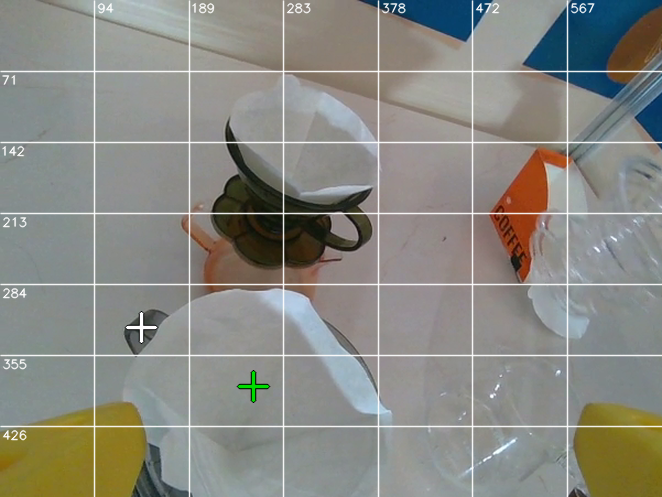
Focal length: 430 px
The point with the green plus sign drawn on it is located 123mm from the end effector's fingertips.
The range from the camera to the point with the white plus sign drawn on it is 180mm.
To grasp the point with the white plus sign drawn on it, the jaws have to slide left.
